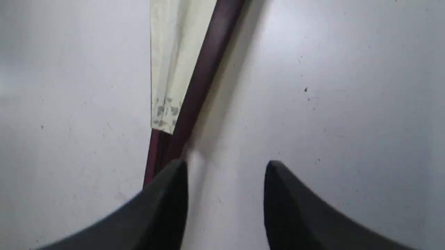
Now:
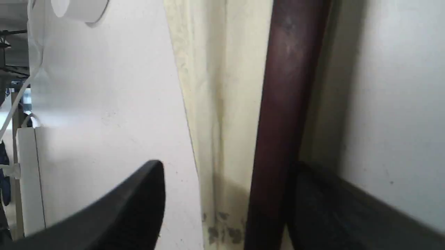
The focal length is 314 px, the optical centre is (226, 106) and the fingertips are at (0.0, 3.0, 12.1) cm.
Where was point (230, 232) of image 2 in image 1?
[171, 108]
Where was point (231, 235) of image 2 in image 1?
[171, 110]
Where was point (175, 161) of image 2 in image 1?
[129, 81]
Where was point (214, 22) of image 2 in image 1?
out of view
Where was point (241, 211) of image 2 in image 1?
[180, 97]
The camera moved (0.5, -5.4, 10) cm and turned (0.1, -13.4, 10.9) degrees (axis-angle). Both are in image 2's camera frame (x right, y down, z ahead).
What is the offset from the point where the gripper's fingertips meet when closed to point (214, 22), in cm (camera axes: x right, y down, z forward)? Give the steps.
Match in image 1: out of view, so can't triangulate
Estimated depth ≈ 14.4 cm
Right of the camera = (x − centre x) × depth ÷ focal length = (214 − 226) × 14.4 ÷ 314 = -0.6 cm
Down from the camera = (y − centre y) × depth ÷ focal length = (22 − 106) × 14.4 ÷ 314 = -3.9 cm
Offset = (right, down, depth) − fingertips = (-0.6, -3.9, 14.4) − (0.0, 3.0, 12.1) = (-0.6, -6.9, 2.3) cm
Between the fingers? no
